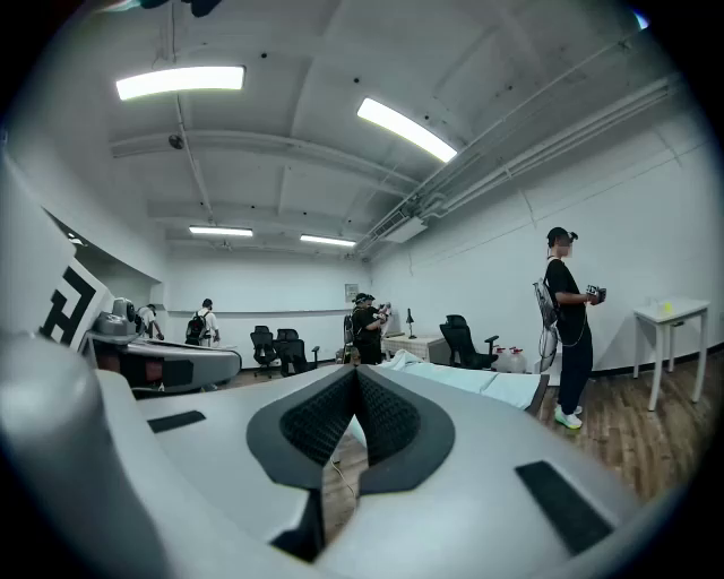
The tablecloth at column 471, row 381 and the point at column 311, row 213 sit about 12.3 ft from each other.
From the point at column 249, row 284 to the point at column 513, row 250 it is 17.5 ft.
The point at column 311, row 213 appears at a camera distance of 11.2 ft.
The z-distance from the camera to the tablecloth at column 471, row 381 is 2.5 ft.
